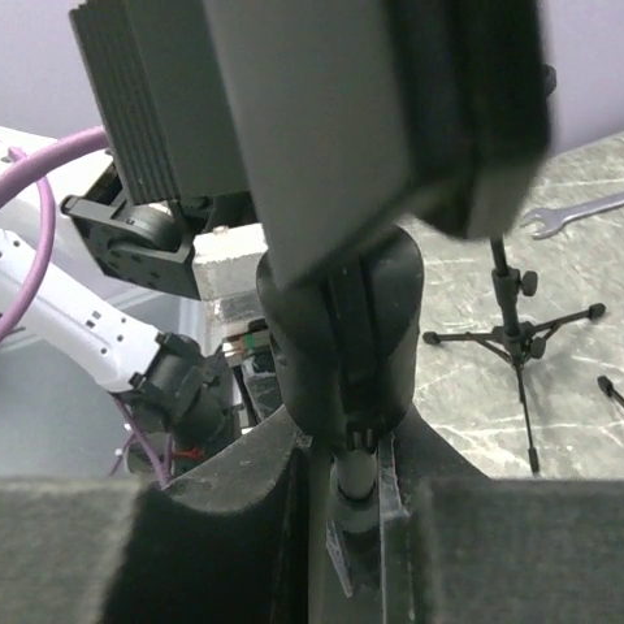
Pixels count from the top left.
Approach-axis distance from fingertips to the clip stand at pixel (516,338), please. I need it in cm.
24.6 cm.

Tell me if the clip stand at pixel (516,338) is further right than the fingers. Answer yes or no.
Yes.

